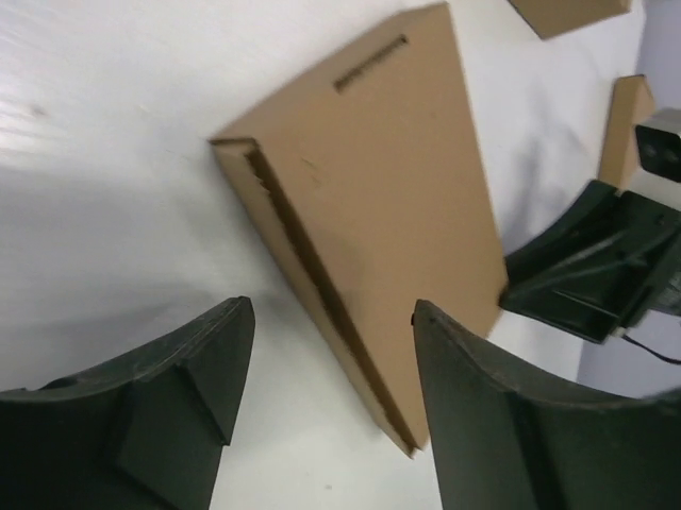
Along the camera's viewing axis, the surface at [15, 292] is 11.8cm out.
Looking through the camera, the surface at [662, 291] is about 27.9cm away.
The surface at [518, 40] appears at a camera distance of 32.4cm.
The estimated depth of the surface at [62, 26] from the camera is 11.7cm.
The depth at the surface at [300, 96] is 14.9cm.
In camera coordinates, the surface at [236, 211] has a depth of 16.6cm.
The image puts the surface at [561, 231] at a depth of 31.0cm.
